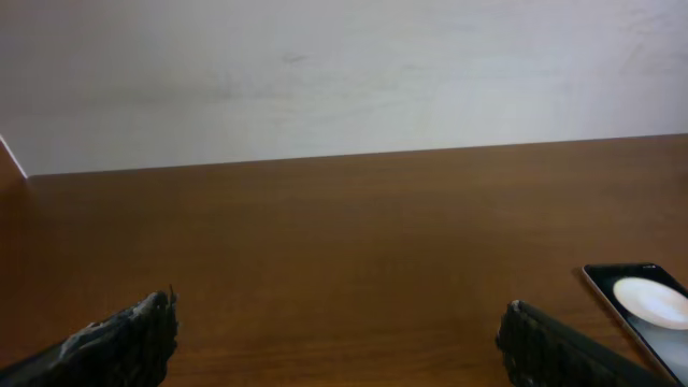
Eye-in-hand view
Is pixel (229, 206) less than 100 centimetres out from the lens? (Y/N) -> Y
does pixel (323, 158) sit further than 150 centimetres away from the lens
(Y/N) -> N
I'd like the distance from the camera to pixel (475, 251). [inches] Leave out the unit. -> 15.1
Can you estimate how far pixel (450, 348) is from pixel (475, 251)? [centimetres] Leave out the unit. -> 13.4
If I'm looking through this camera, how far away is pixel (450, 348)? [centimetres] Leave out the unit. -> 28.2
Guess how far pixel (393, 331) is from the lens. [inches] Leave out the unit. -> 11.8
